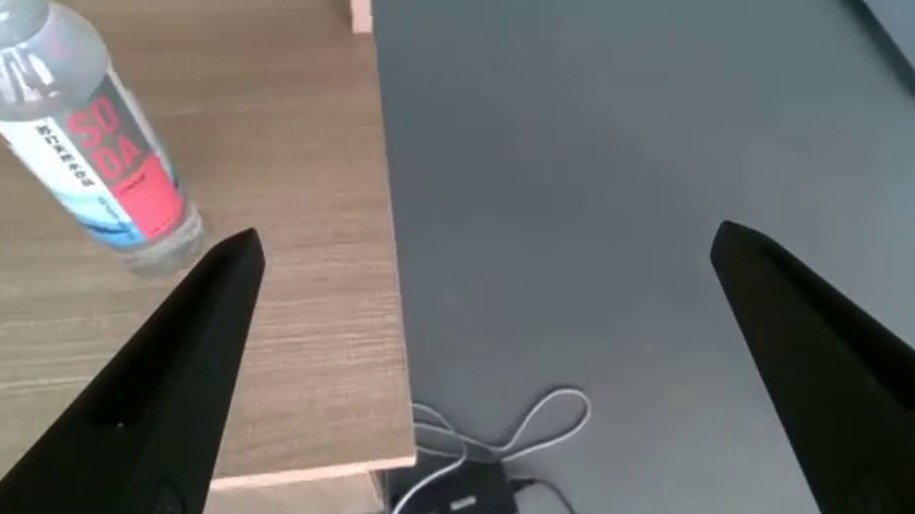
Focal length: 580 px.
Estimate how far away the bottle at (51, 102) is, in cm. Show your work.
Physical span ≈ 5.7 cm
Opposite edges: (7, 144), (106, 51)
Apparent span = √((106 − 7)² + (144 − 51)²) = 136 px
Depth = focal length × physical span / apparent span = 580 × 5.7 / 136 = 24.3 cm
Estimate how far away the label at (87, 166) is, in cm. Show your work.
Physical span ≈ 5.5 cm
Opposite edges: (51, 192), (148, 125)
Apparent span = √((148 − 51)² + (192 − 125)²) = 118 px
Depth = focal length × physical span / apparent span = 580 × 5.5 / 118 = 27.0 cm
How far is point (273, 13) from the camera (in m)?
0.457
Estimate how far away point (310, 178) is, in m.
0.394
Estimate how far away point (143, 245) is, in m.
0.332
